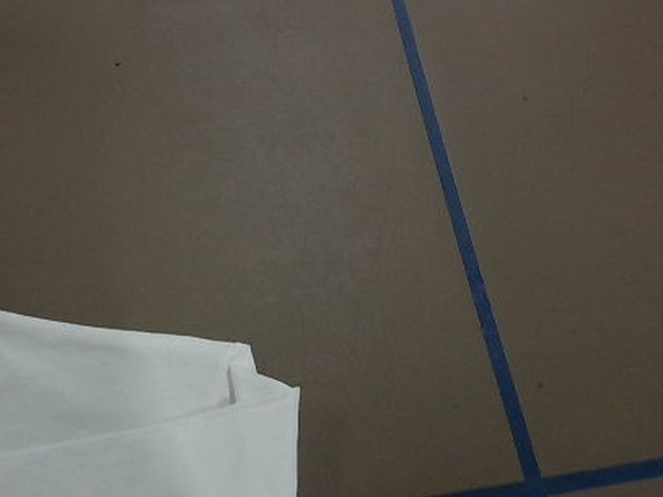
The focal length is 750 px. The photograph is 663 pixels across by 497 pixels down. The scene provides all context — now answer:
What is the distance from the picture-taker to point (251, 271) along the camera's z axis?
46.3cm

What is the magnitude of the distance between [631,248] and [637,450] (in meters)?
0.134

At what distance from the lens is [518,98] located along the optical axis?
0.555 m

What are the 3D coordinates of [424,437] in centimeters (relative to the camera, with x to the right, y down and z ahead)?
(5.3, 10.8, 43.3)

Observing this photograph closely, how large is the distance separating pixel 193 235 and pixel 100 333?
8.4 cm

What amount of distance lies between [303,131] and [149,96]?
0.109m

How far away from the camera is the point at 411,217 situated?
1.632 feet

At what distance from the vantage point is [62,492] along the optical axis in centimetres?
38.7

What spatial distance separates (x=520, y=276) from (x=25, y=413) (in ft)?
1.015

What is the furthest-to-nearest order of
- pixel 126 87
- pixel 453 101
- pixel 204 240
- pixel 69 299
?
pixel 453 101
pixel 126 87
pixel 204 240
pixel 69 299

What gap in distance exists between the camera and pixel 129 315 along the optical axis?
43.8 cm

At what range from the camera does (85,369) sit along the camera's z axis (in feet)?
1.376

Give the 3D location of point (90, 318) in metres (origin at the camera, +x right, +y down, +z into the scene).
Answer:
(-0.142, 0.041, 0.434)

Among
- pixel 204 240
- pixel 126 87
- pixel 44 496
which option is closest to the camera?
pixel 44 496

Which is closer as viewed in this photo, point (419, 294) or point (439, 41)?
point (419, 294)

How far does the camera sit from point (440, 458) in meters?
0.429

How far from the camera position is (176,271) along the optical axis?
45.5 cm

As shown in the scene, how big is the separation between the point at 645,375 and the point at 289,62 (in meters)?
0.313

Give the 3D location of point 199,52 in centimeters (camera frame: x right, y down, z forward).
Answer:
(-9.4, -13.9, 53.3)

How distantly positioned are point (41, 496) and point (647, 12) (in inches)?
21.99

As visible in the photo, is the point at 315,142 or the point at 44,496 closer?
the point at 44,496

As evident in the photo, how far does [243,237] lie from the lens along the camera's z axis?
0.472 metres
